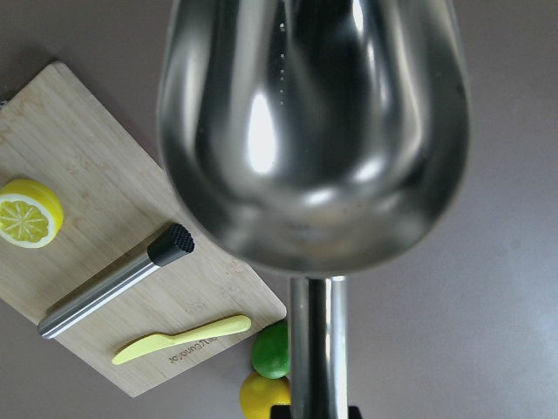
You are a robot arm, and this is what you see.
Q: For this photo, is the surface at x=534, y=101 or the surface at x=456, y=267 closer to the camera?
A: The surface at x=534, y=101
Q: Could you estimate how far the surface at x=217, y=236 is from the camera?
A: 11.9 cm
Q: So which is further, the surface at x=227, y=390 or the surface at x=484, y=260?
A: The surface at x=227, y=390
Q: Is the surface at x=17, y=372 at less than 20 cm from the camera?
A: No
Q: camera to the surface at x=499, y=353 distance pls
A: 49.3 cm
